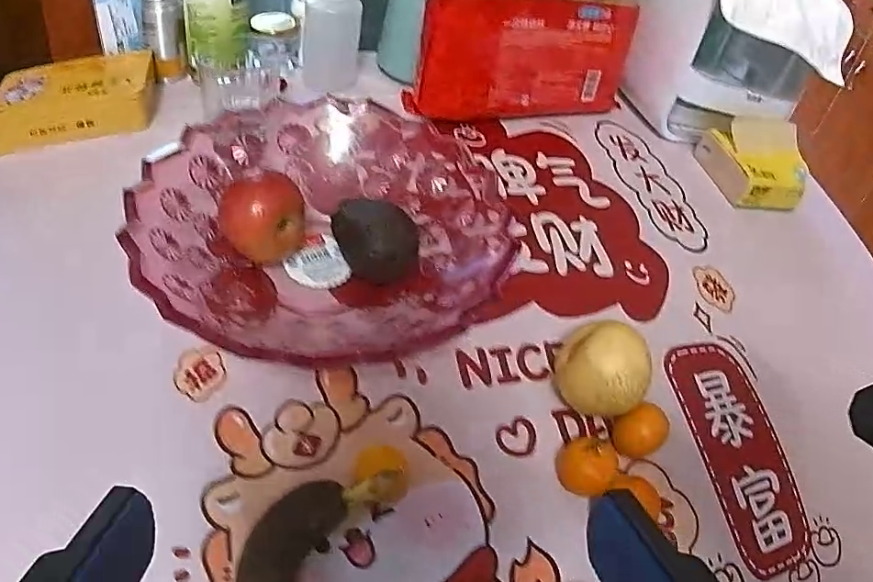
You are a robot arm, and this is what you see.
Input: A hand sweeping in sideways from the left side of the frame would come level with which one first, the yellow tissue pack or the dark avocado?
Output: The dark avocado.
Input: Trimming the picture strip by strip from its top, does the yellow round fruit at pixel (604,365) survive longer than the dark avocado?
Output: Yes.
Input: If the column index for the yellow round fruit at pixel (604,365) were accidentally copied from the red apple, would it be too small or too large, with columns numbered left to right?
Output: Too small.
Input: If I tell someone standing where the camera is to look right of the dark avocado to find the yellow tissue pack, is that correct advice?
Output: Yes.
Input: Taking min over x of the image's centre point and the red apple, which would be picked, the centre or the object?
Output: The object.
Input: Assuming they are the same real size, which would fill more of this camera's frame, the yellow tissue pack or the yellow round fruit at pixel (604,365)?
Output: The yellow round fruit.
